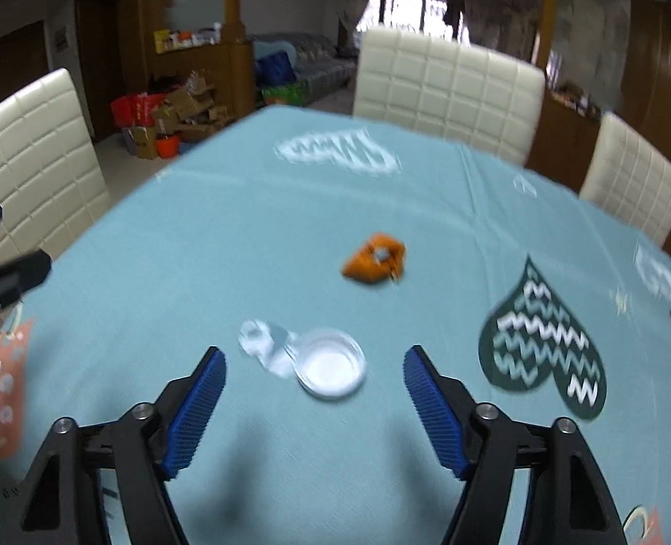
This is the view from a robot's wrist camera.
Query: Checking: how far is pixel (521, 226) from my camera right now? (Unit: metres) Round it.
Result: 0.31 metres or so.
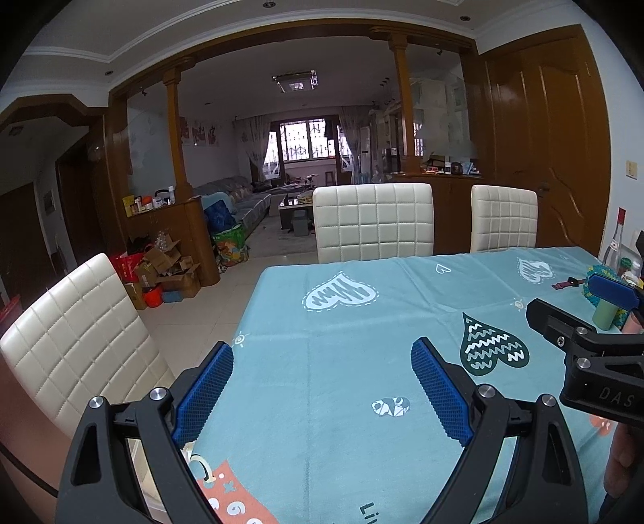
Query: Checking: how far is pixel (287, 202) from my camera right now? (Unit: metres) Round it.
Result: 3.59 metres or so.
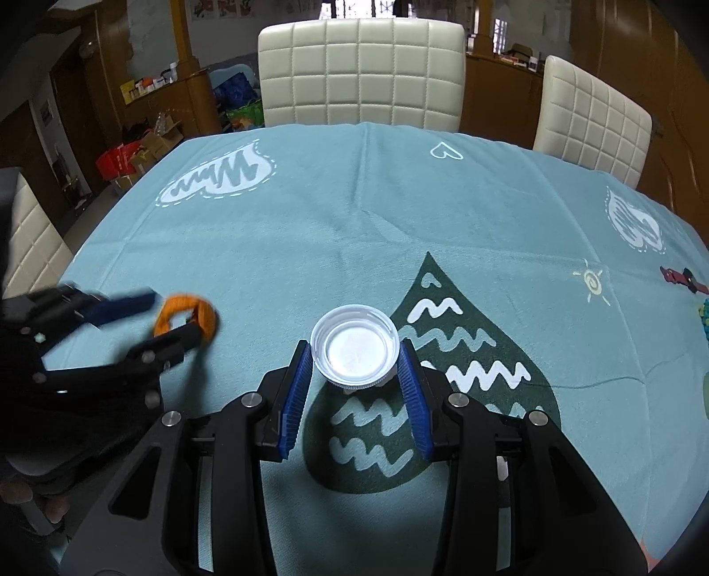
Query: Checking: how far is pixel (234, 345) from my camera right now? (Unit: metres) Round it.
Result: 0.15 metres or so.
